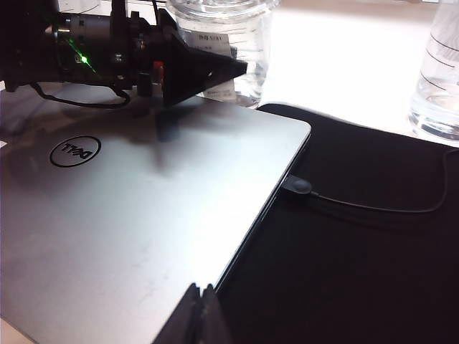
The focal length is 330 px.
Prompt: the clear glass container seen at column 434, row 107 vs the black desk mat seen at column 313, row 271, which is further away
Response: The more distant is the clear glass container.

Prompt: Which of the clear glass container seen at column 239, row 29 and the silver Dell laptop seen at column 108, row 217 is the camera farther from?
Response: That would be the clear glass container.

